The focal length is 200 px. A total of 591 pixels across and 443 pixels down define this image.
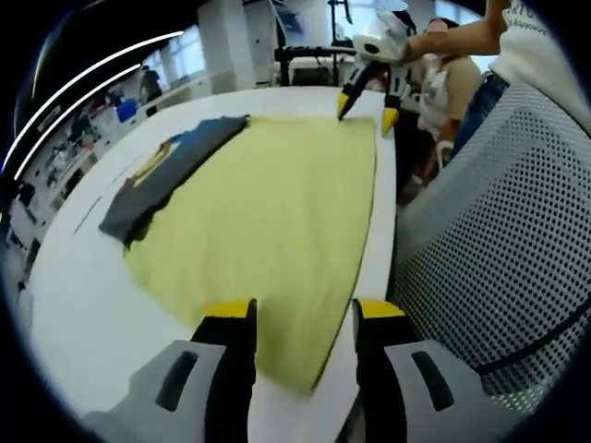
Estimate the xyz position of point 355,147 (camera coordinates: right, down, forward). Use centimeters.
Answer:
(7.2, -9.7, 25.1)

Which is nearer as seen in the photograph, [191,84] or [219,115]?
[219,115]

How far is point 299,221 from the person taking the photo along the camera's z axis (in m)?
0.18

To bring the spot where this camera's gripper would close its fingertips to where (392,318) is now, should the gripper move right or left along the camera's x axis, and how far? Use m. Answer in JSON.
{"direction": "right", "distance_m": 0.046}

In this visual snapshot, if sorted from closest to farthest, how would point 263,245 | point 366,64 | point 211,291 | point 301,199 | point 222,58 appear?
point 211,291 → point 263,245 → point 301,199 → point 366,64 → point 222,58

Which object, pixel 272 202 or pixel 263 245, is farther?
pixel 272 202

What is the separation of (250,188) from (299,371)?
0.18 meters

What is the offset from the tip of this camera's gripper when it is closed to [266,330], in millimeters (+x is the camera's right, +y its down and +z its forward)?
(-23, 27, -8)

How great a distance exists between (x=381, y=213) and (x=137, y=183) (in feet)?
1.30

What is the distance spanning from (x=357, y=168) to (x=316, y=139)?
0.09 metres

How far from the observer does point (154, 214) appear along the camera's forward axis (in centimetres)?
20.1

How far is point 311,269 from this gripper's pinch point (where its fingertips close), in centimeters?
2.4

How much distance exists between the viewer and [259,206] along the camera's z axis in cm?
19.3

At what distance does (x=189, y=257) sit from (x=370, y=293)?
0.16 metres

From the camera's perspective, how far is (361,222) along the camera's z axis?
0.17 m

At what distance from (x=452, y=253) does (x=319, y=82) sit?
2073 mm

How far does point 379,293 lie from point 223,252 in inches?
5.17

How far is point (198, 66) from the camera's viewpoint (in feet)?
9.84

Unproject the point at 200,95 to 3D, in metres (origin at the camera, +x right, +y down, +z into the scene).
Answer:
(-1.645, -1.960, 2.370)

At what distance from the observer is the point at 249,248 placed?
16.0cm

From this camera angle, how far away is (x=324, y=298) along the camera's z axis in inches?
5.06

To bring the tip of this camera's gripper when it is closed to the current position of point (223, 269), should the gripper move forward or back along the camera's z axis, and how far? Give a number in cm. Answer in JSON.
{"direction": "forward", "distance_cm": 2.5}

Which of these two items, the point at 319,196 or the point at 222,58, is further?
the point at 222,58

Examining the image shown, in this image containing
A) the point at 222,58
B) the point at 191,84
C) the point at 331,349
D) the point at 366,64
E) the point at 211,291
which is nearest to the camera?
the point at 331,349

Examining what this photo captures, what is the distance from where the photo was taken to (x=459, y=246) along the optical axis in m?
0.10

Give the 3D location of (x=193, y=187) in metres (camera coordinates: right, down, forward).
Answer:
(-0.144, -0.039, 0.226)

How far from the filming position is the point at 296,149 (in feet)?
0.84
